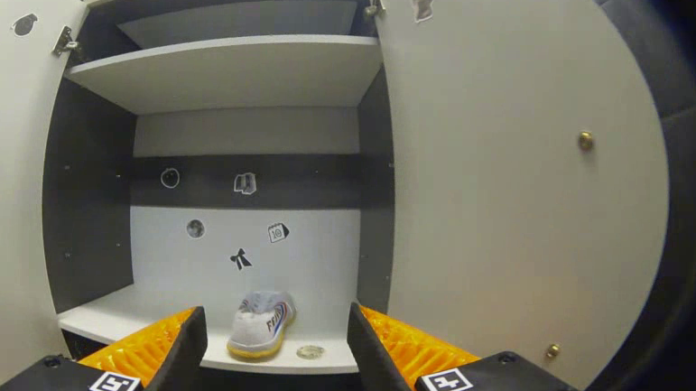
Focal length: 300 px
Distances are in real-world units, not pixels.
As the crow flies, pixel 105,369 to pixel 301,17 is 56cm.
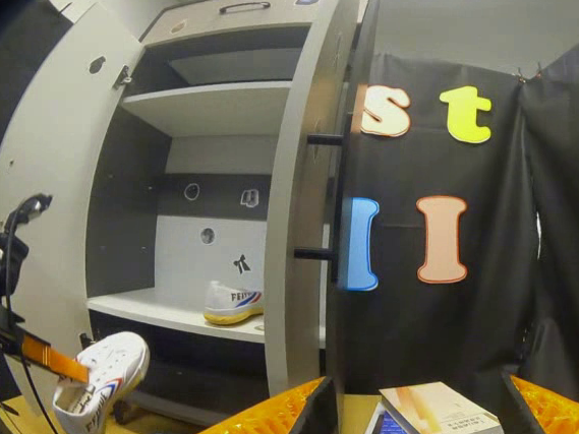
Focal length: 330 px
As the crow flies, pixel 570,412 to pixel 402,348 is 100cm.
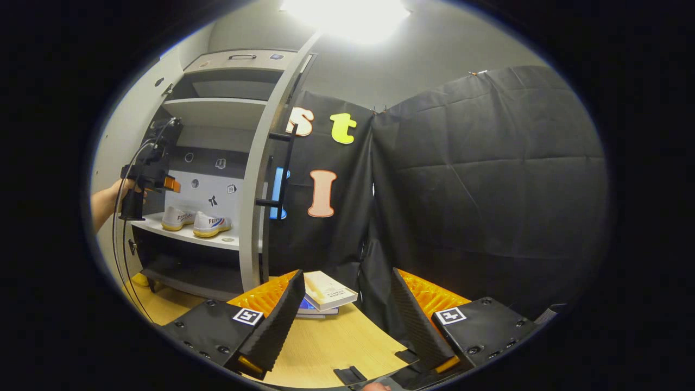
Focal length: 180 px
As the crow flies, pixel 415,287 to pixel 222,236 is 53cm.
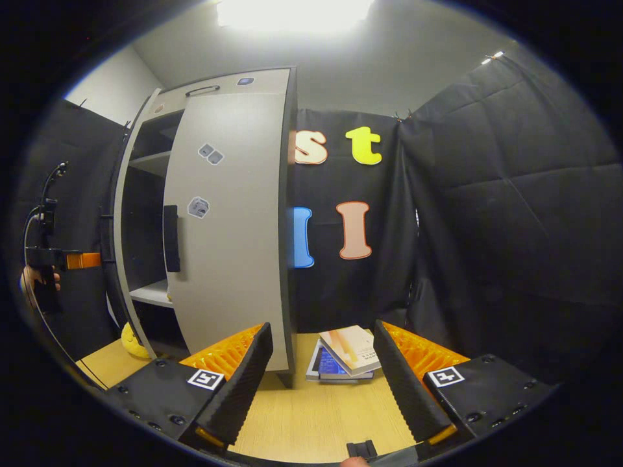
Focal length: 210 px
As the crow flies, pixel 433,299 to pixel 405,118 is 126cm.
